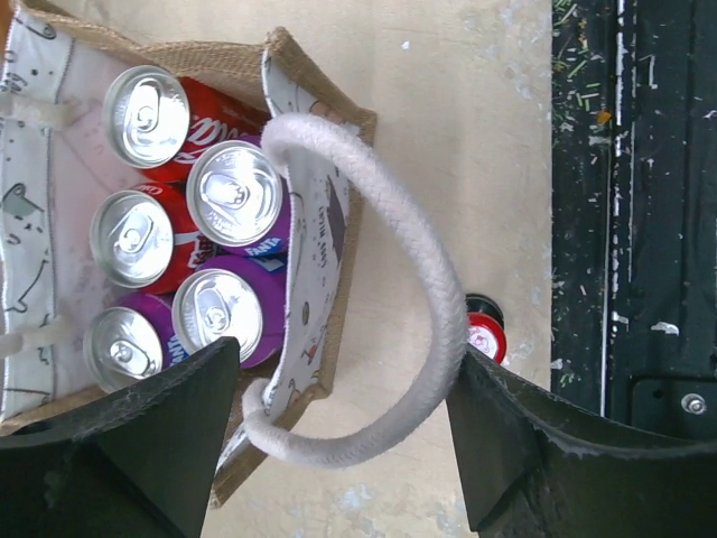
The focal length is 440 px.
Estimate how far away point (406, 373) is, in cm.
33.1
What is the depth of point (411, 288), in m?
0.324
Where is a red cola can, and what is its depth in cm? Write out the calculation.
Position in the image: (148, 246)
Edge pixels: (119, 192), (175, 289)
Apparent span = √((175 − 119)² + (289 − 192)²) = 112 px
True span ≈ 6.1 cm
Depth = focal length × true span / apparent span = 440 × 6.1 / 112 = 24.0 cm
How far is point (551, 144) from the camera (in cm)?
29.4
